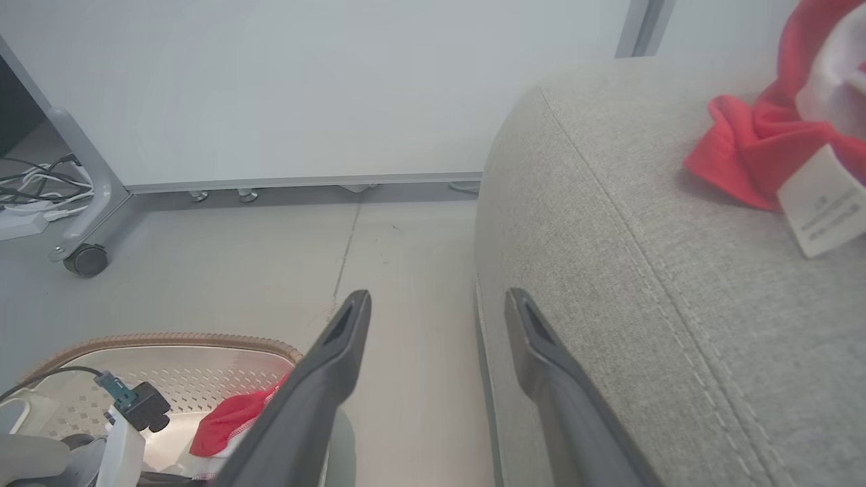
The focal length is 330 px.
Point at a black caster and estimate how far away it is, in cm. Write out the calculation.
Position in the image: (86, 260)
Opposite edges: (74, 272), (103, 248)
Size in the image = √((103 - 74)² + (272 - 248)²) = 38 px
Physical size ≈ 6.3 cm
Depth = focal length · physical size / size in the image = 330 · 6.3 / 38 = 54.7 cm
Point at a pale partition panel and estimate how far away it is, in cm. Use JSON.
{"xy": [305, 87], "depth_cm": 54.6}
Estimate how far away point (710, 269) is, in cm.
12.2
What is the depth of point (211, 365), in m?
0.355
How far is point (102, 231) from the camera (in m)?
0.625
